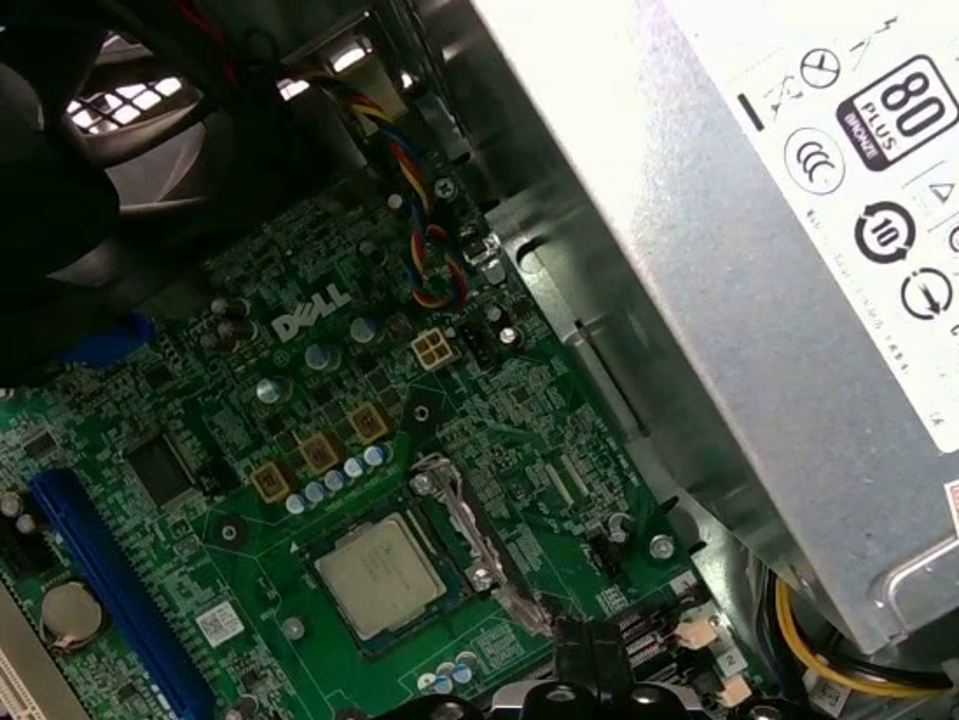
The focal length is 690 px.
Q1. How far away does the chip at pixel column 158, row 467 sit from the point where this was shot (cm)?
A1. Around 22.4 cm.

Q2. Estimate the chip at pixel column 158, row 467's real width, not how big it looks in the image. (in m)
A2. Around 0.015 m.

